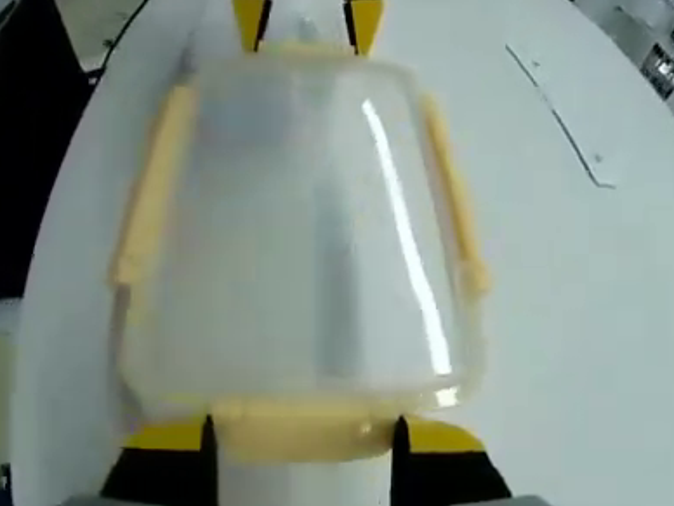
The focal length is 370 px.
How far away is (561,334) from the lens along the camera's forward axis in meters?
0.26

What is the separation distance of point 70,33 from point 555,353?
2.81 m

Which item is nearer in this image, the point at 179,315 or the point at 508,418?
the point at 179,315

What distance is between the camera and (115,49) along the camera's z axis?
35.9 centimetres

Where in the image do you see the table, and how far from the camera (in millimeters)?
[596,289], 286 millimeters

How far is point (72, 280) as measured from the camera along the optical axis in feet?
0.71

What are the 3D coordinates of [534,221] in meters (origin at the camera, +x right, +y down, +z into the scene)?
(0.186, -0.030, 0.308)

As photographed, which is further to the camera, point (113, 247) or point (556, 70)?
point (556, 70)

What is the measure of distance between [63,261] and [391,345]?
0.25 m

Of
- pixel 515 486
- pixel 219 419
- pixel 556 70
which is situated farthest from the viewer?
pixel 556 70

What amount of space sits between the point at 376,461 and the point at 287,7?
54.4 centimetres

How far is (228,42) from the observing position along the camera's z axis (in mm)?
376

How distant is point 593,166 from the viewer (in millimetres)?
373

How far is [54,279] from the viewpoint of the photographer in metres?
0.21

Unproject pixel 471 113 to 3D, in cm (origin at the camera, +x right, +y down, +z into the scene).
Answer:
(15.2, -15.3, 36.8)

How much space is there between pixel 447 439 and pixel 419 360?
0.425 feet

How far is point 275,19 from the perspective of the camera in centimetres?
41.4

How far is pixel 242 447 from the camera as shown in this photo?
11.2 cm
